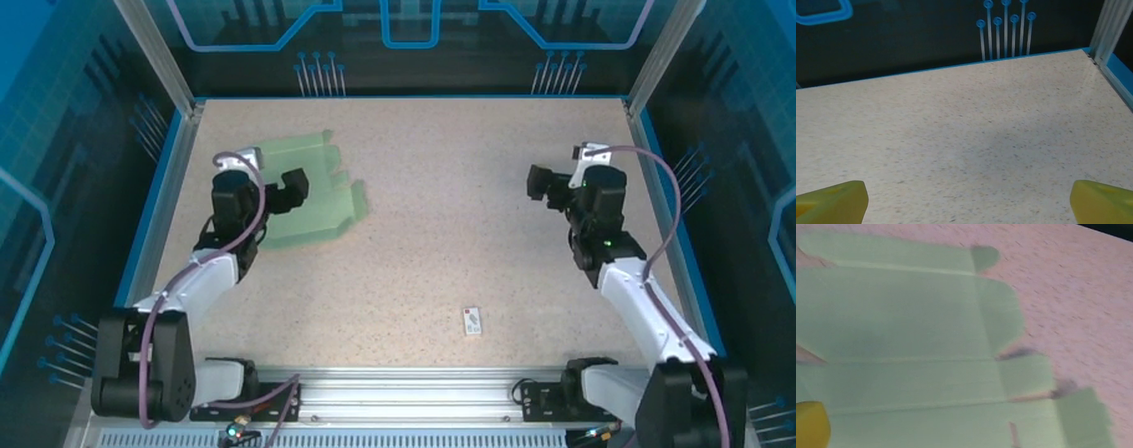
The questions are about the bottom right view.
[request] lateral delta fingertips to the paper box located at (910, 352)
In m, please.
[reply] left: 0.063 metres
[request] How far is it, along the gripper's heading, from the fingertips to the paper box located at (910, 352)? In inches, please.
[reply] 6.0 inches
